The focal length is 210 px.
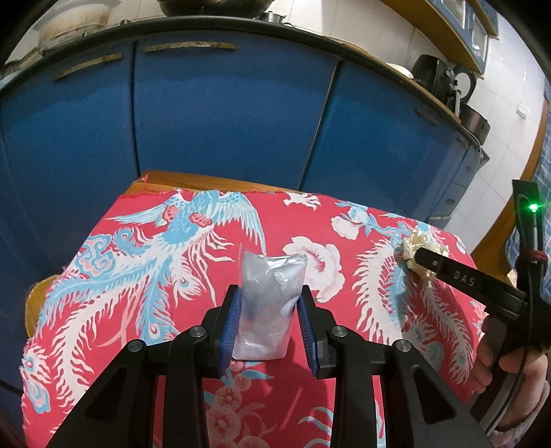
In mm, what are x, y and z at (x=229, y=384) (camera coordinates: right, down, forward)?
(-27, 95, 111)

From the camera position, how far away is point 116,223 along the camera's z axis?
0.19m

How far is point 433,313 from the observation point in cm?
17.2

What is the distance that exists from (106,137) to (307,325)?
1.421ft

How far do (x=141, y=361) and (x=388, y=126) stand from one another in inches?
24.96

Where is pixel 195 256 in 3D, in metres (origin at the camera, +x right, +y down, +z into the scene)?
(-0.067, 0.018, 0.179)

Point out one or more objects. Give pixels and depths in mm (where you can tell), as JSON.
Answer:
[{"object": "clear plastic bag", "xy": [268, 296]}, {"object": "red patterned tablecloth", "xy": [173, 276], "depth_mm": 160}, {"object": "wad", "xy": [411, 243], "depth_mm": 210}]

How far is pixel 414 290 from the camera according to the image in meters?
0.19

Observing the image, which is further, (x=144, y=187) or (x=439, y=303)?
(x=144, y=187)

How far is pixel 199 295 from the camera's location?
0.15m

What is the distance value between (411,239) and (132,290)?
29.0 centimetres

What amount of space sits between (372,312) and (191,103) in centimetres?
40.3

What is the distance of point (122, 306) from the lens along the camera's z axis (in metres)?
0.13

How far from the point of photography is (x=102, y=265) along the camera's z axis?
0.15 metres

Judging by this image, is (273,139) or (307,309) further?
(273,139)

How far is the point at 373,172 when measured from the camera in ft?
1.84

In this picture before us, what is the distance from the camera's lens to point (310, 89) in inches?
13.58

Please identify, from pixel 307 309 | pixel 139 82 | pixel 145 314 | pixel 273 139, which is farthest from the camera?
pixel 273 139
